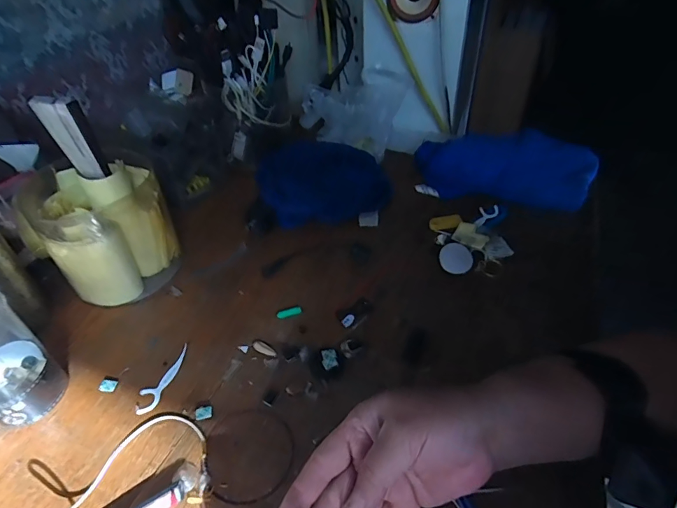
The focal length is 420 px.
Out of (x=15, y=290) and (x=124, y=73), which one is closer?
(x=15, y=290)

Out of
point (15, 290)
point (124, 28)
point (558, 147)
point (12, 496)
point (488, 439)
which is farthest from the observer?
point (124, 28)

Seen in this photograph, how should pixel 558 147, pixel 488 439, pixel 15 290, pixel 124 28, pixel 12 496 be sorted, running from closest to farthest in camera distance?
pixel 488 439 → pixel 12 496 → pixel 15 290 → pixel 558 147 → pixel 124 28

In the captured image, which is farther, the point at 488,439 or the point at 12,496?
the point at 12,496

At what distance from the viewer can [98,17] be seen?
0.608 metres

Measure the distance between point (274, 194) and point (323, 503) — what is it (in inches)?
14.60

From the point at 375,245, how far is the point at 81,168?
318mm

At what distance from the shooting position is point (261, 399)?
368mm

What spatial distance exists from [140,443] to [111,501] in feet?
0.144

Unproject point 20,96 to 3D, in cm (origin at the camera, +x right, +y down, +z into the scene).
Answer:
(-40.1, -19.9, 53.1)

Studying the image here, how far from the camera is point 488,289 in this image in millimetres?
454

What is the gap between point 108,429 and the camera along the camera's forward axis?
1.170 feet

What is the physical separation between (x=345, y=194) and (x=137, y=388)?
321mm

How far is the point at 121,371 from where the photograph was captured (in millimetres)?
397

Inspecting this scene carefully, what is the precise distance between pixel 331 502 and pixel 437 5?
604 mm

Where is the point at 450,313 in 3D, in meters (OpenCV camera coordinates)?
(0.113, 0.060, 0.424)

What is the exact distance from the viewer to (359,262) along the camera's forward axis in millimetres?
480

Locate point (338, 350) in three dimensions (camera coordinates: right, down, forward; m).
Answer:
(0.000, 0.093, 0.404)

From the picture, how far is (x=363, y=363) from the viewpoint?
1.282ft

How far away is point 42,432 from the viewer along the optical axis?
1.167 ft

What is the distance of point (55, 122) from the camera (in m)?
0.363

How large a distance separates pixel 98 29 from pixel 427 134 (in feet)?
1.693

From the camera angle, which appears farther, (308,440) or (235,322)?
(235,322)
